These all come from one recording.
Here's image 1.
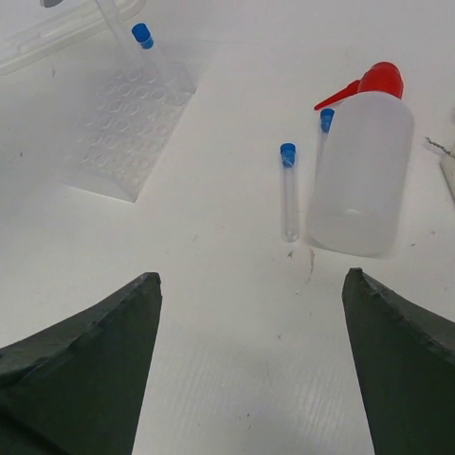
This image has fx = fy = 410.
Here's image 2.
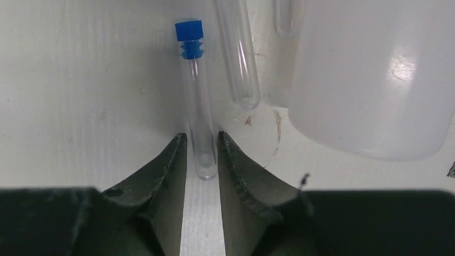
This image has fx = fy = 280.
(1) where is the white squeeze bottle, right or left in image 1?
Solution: right
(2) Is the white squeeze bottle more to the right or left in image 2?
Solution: right
